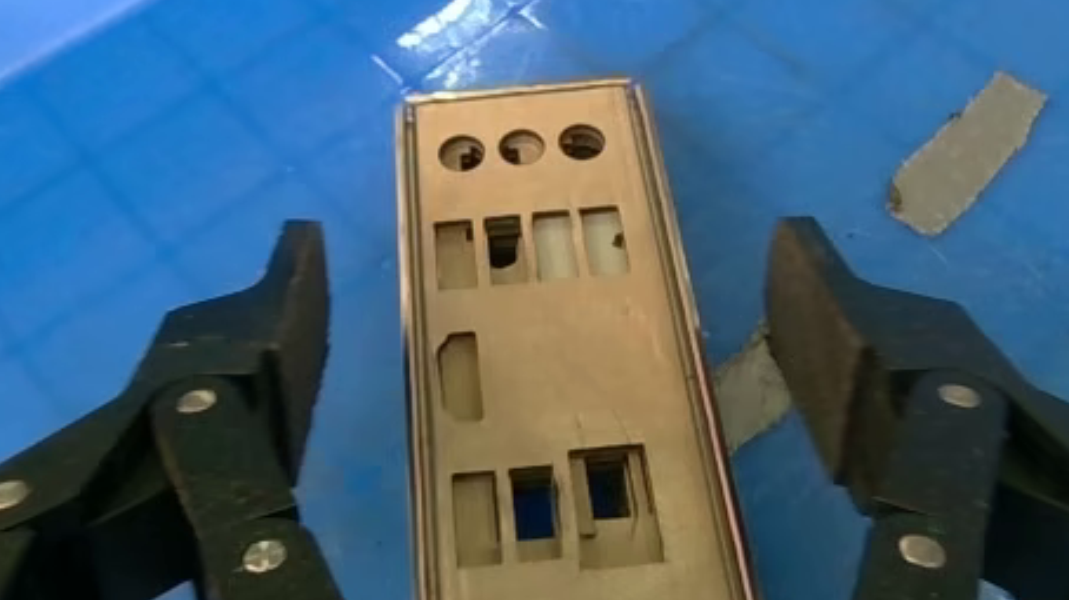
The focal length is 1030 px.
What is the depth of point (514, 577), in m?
0.15
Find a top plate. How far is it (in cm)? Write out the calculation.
Pixel: (549, 391)
Edge pixels: (408, 404), (709, 391)
Span in the image = √((709 - 408)² + (404 - 391)²) = 301 px
Actual span ≈ 4.9 cm
Distance = focal length × actual span / span in the image = 1030 × 4.9 / 301 = 16.8 cm
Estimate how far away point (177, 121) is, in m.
0.23
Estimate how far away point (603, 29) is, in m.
0.24
